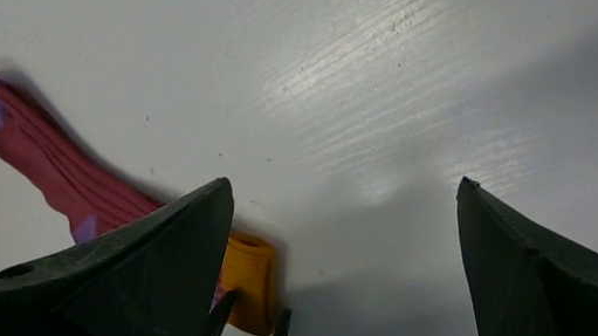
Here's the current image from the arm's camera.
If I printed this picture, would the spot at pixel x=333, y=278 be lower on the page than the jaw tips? Yes
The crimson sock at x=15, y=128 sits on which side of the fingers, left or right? Left
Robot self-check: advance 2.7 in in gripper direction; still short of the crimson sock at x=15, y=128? Yes
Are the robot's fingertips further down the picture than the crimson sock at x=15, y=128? Yes
